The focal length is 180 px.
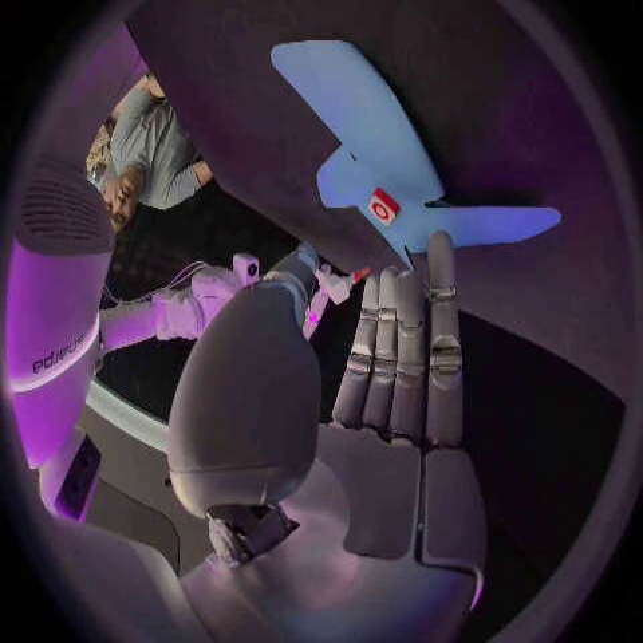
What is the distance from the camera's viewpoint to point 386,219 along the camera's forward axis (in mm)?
150

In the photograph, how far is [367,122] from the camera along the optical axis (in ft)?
0.287

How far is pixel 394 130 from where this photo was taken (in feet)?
0.272

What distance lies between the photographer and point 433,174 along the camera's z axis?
92 millimetres

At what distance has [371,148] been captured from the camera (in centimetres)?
10.5

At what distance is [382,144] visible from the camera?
0.317ft

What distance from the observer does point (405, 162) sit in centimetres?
9.8

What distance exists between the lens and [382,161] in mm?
111
